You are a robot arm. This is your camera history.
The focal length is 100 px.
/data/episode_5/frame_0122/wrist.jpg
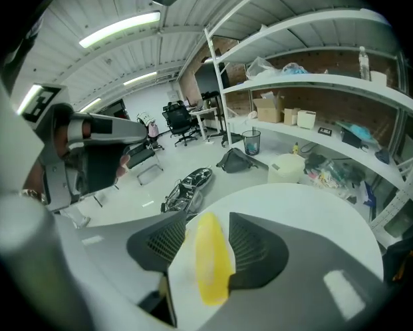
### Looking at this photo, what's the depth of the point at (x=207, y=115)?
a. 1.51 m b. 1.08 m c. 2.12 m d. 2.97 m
d

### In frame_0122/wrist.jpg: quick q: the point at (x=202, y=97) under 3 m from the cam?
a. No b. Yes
b

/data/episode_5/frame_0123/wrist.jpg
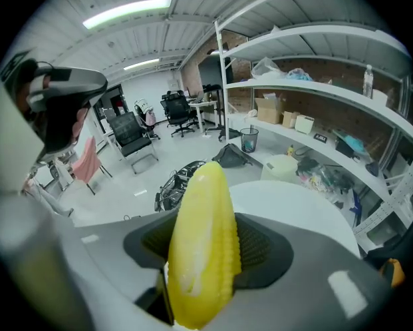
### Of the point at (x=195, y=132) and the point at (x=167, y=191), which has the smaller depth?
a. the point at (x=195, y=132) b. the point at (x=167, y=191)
b

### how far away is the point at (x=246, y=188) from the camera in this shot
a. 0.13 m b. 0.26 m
b

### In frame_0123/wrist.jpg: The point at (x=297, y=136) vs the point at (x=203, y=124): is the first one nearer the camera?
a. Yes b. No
a

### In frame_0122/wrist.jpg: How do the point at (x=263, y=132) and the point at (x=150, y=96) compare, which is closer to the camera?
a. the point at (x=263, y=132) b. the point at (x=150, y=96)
a

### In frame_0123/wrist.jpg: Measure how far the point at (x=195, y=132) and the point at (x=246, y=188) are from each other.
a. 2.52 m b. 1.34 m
a

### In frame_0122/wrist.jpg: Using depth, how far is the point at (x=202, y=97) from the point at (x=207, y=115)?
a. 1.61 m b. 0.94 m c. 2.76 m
b

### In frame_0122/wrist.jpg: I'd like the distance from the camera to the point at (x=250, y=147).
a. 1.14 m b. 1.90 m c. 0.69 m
a

